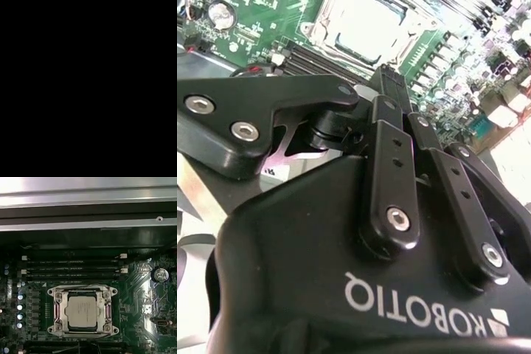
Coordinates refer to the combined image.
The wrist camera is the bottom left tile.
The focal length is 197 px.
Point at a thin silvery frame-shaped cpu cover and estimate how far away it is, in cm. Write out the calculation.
Position in the image: (81, 289)
Opposite edges: (54, 311), (111, 311)
Apparent span = 111 - 54 = 57 px
Real span ≈ 8.3 cm
Distance = focal length · real span / apparent span = 197 · 8.3 / 57 = 28.7 cm
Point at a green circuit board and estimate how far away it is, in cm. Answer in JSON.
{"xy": [161, 337], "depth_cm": 27.4}
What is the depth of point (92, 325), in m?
0.276
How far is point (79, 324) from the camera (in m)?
0.278
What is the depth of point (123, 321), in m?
0.280
